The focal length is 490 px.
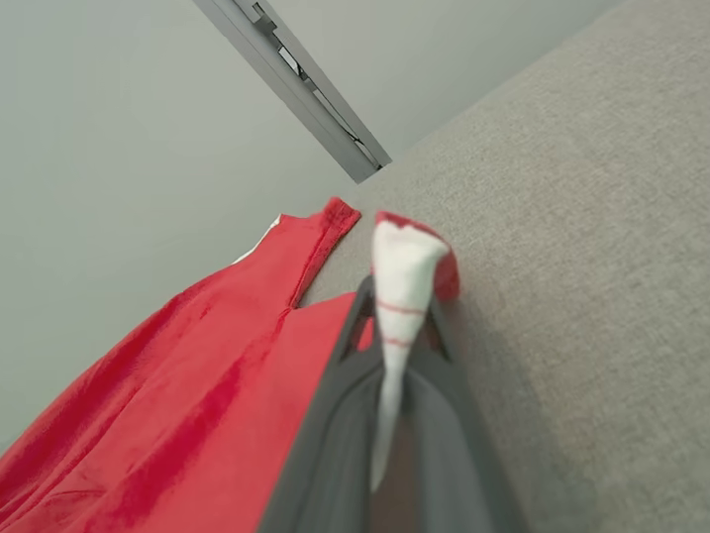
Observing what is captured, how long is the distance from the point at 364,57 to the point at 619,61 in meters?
0.40

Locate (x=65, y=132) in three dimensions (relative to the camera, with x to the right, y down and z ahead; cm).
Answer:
(-37.9, -17.7, 66.2)

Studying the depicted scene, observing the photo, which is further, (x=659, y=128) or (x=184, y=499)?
(x=184, y=499)

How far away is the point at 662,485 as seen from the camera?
4.45 inches

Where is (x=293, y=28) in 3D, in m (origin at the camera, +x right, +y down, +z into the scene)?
(-0.073, -0.285, 0.581)

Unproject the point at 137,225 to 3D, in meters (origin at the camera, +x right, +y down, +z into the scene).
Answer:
(-0.321, -0.062, 0.745)

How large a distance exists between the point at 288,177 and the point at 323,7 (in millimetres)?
228

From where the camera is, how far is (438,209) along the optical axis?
267 millimetres

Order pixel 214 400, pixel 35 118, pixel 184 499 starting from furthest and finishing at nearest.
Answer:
1. pixel 35 118
2. pixel 214 400
3. pixel 184 499

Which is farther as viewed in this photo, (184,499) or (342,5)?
(342,5)

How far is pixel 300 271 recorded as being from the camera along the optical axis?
11.91 inches

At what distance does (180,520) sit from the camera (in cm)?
20.7

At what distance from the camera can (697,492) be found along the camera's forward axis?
10.7 cm

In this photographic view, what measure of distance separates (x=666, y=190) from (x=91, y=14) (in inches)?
25.33

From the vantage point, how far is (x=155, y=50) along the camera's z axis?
60.0 centimetres

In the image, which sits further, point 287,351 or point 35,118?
point 35,118

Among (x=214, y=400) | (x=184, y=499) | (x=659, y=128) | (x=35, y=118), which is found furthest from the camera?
(x=35, y=118)

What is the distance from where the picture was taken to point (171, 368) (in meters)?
0.32

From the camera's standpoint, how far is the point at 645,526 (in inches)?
4.34

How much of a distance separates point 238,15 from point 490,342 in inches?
21.66

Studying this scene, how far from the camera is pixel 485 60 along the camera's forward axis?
0.59 m

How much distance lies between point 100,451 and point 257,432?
0.440 ft

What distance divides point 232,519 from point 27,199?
2.314 feet
